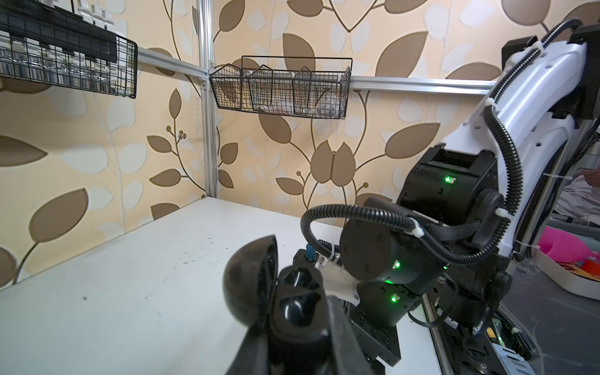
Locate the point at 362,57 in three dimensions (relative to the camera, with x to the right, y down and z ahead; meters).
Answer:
(0.179, -0.347, 0.602)

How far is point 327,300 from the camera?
8.5 cm

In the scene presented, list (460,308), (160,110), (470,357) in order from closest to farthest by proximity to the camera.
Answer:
(470,357)
(460,308)
(160,110)

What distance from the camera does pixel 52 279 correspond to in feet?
1.287

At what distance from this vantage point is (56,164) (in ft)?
1.397

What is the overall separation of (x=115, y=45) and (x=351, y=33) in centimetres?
54.7

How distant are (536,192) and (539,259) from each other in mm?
162

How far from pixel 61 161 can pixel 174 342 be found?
0.421 meters

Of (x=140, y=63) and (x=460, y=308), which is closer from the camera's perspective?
(x=460, y=308)

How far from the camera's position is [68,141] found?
0.437 metres

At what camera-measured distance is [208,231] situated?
58.7 cm

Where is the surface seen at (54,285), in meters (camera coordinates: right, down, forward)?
(-0.442, 0.164, 0.380)

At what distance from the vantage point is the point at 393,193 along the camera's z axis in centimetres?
67.0

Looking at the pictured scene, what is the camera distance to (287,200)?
792 millimetres

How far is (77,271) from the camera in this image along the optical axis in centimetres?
41.4

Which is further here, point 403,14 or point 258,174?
point 258,174

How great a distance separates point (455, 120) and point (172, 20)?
83.7 centimetres

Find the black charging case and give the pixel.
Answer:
[299,293]
